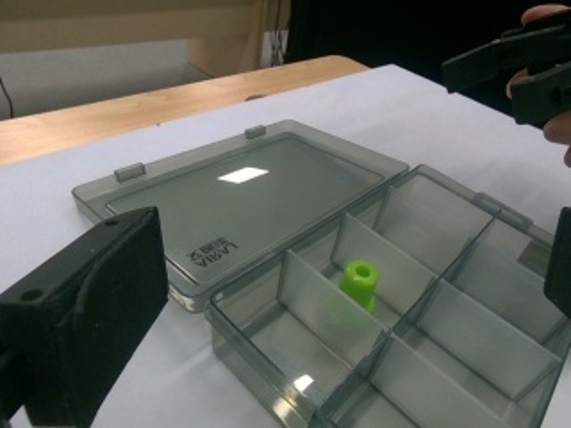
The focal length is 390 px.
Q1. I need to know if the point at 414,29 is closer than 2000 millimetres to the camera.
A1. yep

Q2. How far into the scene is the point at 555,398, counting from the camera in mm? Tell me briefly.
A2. That's 196 millimetres.

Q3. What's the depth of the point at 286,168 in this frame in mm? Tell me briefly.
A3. The point at 286,168 sits about 322 millimetres away.

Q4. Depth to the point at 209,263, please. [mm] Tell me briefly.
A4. Around 231 millimetres.

